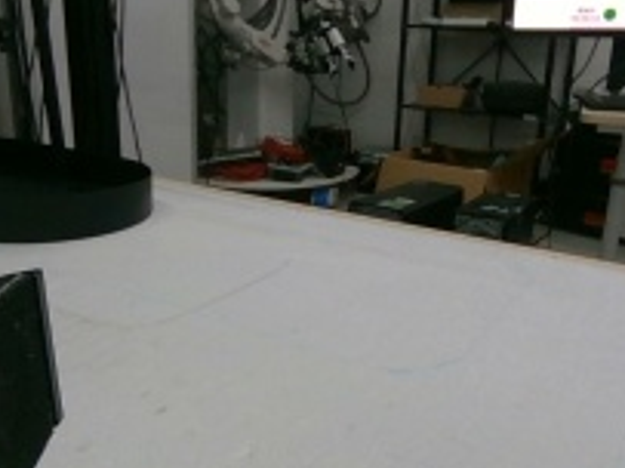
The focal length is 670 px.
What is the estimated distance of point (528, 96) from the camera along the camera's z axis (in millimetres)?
2747

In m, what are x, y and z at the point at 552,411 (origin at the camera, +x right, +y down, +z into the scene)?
(0.089, 0.066, 0.247)

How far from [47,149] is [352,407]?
463mm

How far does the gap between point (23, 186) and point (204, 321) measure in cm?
33.9

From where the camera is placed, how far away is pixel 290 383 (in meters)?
0.263

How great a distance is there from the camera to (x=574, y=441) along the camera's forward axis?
0.228 m

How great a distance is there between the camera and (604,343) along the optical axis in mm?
304

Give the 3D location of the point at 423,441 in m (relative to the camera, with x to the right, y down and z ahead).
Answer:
(0.038, 0.071, 0.226)

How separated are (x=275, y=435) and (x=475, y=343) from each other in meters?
0.115

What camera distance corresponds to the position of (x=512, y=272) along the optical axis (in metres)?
0.393

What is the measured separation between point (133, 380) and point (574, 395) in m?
0.173

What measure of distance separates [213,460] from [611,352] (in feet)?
0.606

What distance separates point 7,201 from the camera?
0.421m

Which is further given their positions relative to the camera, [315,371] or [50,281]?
[50,281]

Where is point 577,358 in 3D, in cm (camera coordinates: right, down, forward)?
(11.5, 5.5, 29.0)

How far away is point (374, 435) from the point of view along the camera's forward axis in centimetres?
22.9

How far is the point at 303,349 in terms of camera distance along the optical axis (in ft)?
0.961

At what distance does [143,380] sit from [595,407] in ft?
0.572

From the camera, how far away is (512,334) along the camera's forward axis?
12.25 inches
